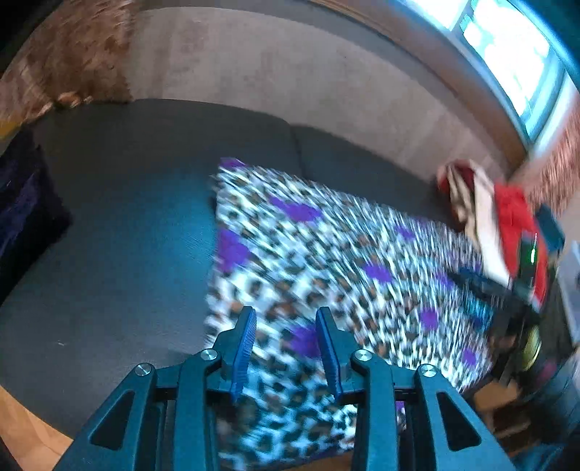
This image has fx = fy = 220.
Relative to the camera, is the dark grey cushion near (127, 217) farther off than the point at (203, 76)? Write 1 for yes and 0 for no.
0
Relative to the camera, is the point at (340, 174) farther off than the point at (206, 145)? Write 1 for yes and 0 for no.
1
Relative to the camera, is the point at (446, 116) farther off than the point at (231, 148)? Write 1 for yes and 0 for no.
1
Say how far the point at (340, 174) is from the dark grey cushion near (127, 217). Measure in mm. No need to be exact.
My estimate is 285 millimetres.
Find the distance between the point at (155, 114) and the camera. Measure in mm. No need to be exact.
Its depth is about 263 millimetres.
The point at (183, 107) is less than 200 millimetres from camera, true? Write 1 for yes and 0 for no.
0
